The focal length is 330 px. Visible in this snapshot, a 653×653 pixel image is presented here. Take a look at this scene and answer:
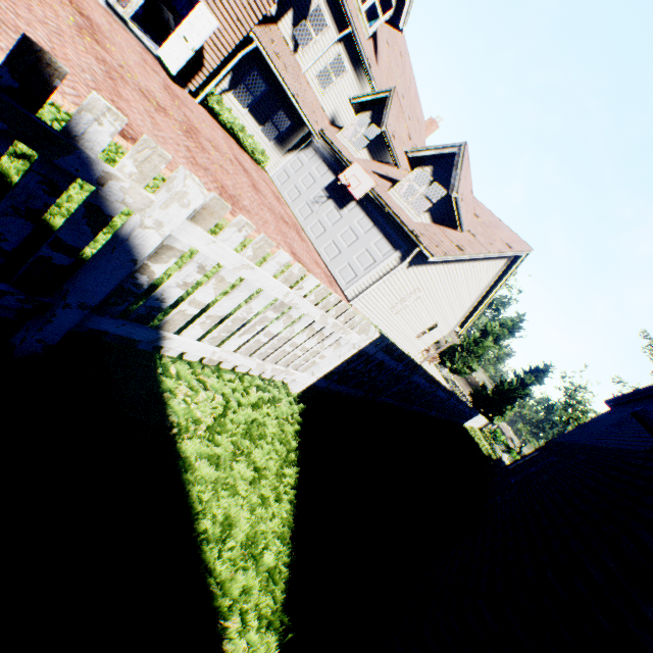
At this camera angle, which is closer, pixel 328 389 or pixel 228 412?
pixel 228 412

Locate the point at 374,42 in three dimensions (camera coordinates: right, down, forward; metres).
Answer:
(2.40, -14.06, 16.16)

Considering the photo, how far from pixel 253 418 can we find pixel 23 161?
10.5 ft

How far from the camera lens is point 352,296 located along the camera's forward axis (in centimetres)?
1309

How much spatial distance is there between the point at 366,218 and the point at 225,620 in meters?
13.8

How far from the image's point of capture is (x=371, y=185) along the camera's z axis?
1361cm

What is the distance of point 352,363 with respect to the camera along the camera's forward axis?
14.5 ft

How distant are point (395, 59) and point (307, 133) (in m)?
7.63

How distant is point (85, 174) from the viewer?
4.37 feet

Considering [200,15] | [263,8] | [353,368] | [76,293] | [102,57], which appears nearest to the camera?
[76,293]

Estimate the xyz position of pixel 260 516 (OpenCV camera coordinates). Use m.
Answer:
(-0.48, 1.39, 2.39)

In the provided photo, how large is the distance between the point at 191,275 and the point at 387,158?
1678 centimetres

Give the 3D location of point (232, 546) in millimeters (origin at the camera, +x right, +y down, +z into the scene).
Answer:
(-598, 1394, 2070)

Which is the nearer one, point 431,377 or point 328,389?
point 328,389

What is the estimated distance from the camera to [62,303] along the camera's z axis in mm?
1687

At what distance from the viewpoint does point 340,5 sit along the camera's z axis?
1349 centimetres

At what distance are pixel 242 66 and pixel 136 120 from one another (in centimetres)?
1032

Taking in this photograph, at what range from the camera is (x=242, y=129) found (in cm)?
1503

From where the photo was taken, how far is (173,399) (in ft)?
8.43

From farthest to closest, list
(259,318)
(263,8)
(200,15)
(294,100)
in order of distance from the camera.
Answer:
1. (294,100)
2. (263,8)
3. (200,15)
4. (259,318)

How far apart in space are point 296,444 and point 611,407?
19673 mm

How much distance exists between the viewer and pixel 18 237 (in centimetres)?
144
